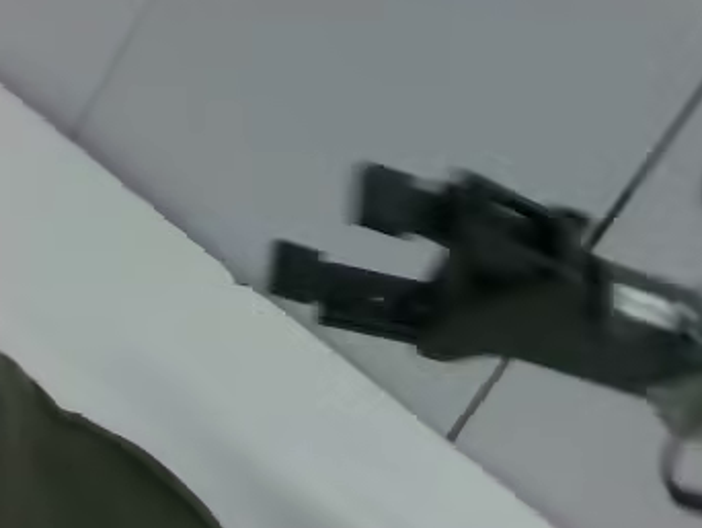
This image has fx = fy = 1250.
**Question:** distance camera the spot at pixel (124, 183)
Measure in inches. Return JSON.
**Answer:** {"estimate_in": 37.5}

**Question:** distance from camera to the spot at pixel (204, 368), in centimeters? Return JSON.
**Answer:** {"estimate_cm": 68.4}

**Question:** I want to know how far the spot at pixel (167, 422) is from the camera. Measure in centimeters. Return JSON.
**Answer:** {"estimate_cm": 58.4}

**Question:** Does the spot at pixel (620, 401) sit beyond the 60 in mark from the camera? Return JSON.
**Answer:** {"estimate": false}

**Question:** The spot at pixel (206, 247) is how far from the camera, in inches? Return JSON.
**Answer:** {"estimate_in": 36.7}

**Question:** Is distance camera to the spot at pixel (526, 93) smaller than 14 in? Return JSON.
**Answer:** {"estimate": false}

